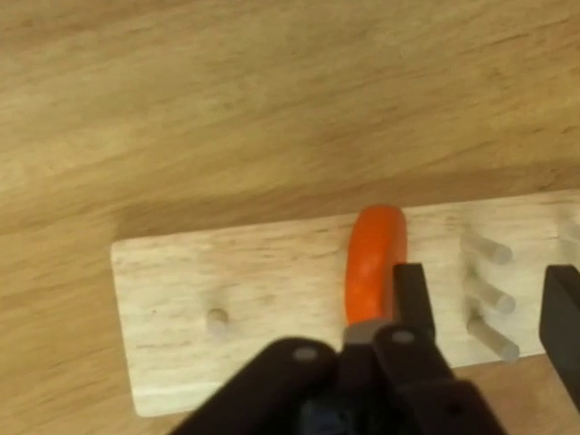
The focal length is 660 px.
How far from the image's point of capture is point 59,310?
8.14 inches

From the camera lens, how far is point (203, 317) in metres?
0.199

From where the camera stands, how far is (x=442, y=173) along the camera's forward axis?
0.212 meters

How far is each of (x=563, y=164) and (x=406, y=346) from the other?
0.126 meters

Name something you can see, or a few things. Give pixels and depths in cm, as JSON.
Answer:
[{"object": "pale wood worktop", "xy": [5, 50], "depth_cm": 19.8}, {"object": "wooden board", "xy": [239, 296], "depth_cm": 19.9}]

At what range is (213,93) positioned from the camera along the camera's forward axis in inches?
8.02

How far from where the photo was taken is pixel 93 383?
21.0 centimetres

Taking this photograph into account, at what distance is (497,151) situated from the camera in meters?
0.213

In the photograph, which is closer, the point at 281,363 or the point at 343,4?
the point at 281,363

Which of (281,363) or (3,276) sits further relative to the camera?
(3,276)

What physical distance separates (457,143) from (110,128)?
107mm

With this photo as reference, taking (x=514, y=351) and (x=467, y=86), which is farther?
(x=467, y=86)

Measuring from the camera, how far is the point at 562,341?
0.146 m

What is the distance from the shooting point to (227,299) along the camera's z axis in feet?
0.652

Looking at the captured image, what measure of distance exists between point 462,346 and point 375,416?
97 millimetres

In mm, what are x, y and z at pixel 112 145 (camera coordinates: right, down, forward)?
(-52, -21, 203)

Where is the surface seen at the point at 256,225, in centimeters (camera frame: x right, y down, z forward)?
(-1.0, 0.2, 19.9)

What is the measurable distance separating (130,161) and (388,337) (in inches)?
4.35
